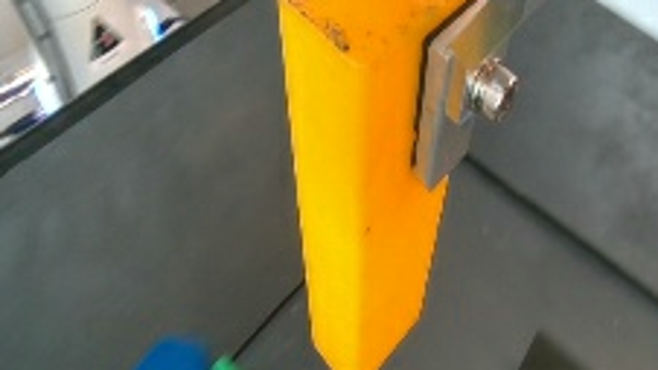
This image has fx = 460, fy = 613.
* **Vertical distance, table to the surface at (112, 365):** 2.3 in
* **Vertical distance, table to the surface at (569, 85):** 3.4 in
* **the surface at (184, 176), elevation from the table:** 4.3 in
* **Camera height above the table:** 15.9 in
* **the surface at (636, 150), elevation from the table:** 2.9 in
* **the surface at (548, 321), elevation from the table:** 0.0 in
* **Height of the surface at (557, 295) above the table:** 0.0 in
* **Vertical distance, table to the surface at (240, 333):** 0.6 in
